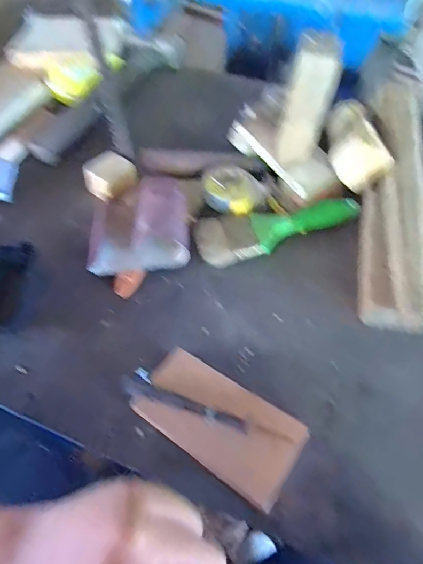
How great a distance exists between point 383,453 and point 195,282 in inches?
9.25

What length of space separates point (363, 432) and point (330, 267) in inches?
7.17

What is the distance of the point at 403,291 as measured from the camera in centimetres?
37.2

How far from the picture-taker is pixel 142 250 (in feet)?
1.449

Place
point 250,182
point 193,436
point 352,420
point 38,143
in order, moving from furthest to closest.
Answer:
point 38,143, point 250,182, point 352,420, point 193,436

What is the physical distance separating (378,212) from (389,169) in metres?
0.051

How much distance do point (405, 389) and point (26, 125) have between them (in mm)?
595

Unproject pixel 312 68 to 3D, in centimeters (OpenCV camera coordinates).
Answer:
(10.2, -21.6, 41.6)

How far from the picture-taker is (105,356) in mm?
389

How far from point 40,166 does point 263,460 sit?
18.51 inches

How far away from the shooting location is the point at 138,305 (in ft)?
1.391

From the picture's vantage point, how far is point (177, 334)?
0.407 m

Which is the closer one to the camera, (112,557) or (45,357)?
(112,557)

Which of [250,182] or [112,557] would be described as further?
[250,182]

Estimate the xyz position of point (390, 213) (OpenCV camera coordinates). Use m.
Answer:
(0.189, -0.072, 0.433)

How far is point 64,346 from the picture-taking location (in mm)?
394

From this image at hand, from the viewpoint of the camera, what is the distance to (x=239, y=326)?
1.362 feet

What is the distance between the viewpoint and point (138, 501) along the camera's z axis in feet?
0.610

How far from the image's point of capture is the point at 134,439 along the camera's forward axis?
349 millimetres

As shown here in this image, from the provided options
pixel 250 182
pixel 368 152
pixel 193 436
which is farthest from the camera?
pixel 250 182

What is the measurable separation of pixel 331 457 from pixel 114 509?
0.725ft

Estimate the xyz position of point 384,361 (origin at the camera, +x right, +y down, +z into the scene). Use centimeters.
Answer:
(16.5, 7.6, 39.3)

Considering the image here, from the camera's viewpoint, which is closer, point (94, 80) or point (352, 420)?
point (352, 420)
